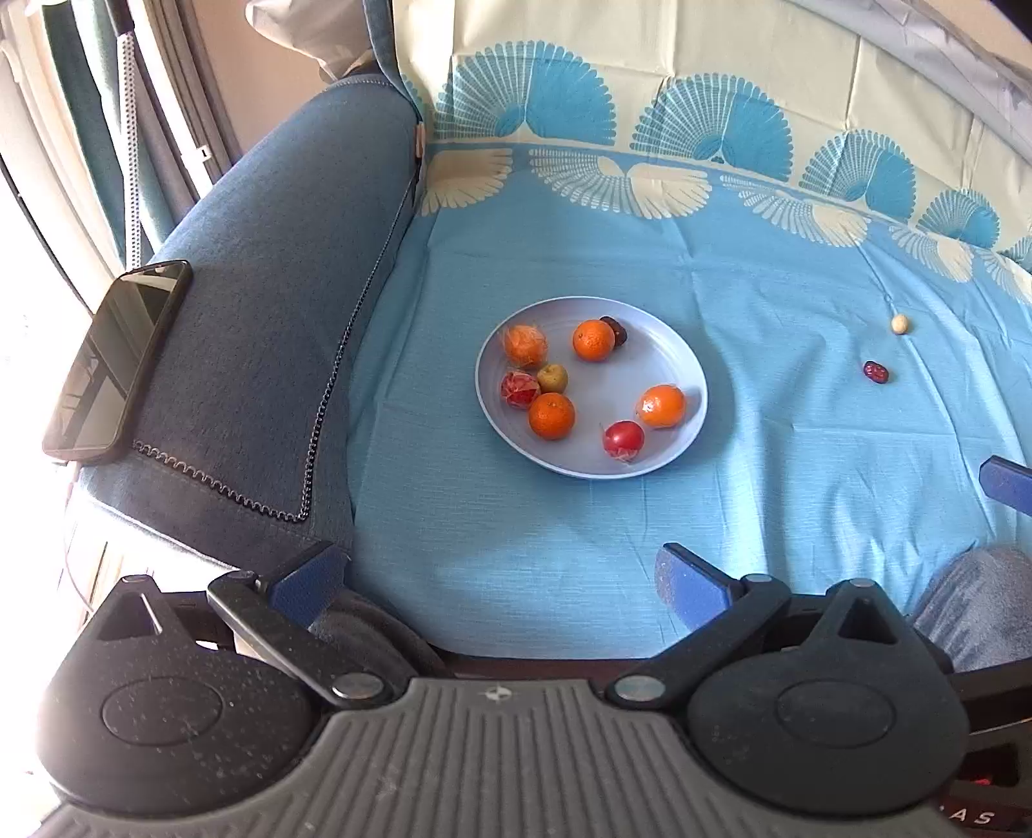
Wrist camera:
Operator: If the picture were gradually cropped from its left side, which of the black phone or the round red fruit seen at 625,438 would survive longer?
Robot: the round red fruit
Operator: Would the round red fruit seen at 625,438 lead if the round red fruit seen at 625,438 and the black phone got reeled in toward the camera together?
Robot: no
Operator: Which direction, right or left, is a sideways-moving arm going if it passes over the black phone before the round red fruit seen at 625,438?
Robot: right
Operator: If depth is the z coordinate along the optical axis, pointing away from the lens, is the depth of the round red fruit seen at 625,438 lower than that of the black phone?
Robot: no
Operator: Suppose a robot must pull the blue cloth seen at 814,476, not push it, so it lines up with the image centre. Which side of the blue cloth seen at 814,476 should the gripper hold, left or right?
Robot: left
